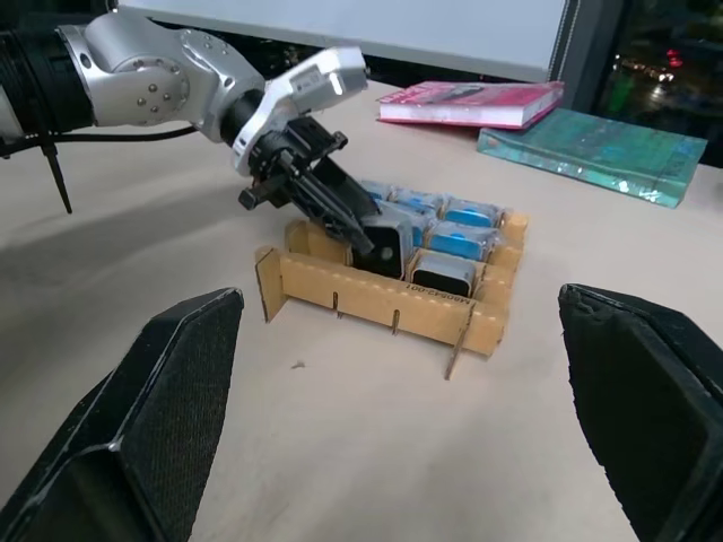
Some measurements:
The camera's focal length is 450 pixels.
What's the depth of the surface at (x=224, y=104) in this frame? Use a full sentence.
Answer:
By my estimate, the surface at (x=224, y=104) is 309 millimeters from the camera.
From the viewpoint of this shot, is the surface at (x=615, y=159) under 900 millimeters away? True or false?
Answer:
true
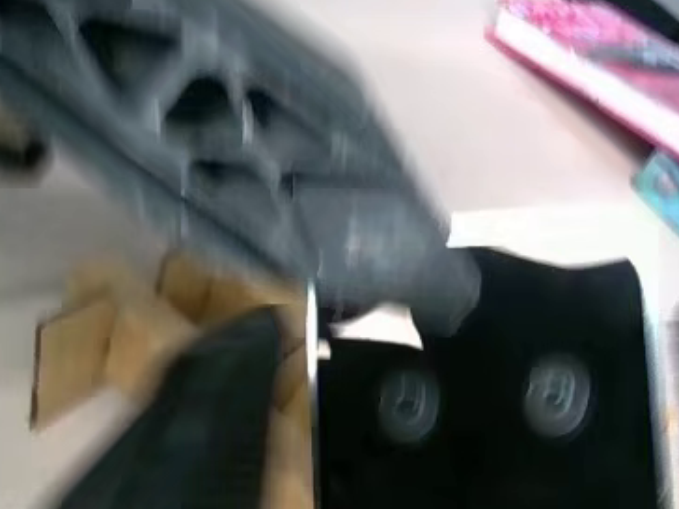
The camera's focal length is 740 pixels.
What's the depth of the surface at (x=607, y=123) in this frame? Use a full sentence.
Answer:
By my estimate, the surface at (x=607, y=123) is 565 millimeters from the camera.
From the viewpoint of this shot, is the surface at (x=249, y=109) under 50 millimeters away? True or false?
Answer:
false
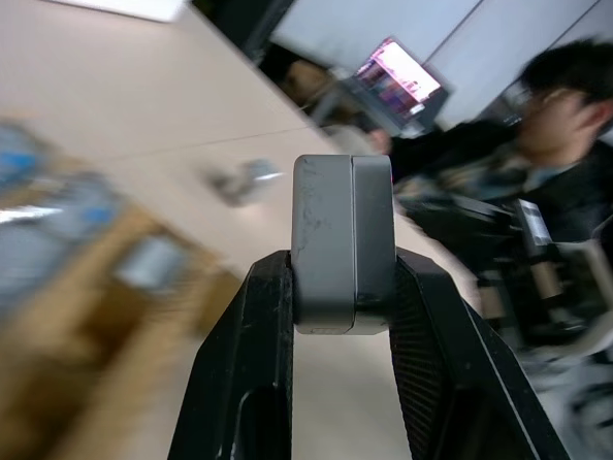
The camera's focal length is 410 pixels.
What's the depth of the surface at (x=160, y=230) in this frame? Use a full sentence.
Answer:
By my estimate, the surface at (x=160, y=230) is 225 millimeters from the camera.
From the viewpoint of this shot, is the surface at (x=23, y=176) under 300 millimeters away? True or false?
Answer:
true
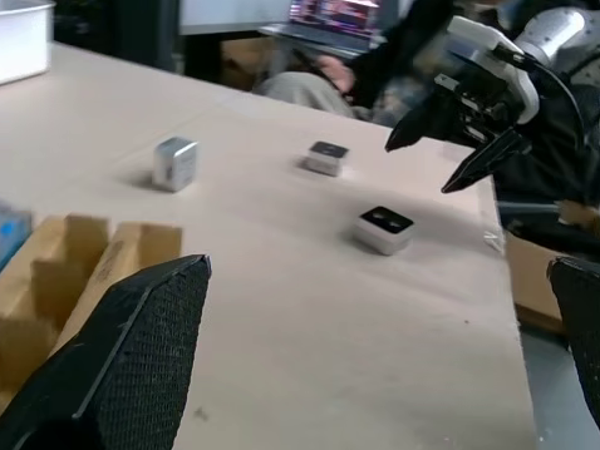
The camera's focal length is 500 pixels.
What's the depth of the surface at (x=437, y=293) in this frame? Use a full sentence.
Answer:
By my estimate, the surface at (x=437, y=293) is 371 millimeters from the camera.
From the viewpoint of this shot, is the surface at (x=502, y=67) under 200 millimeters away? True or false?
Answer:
false
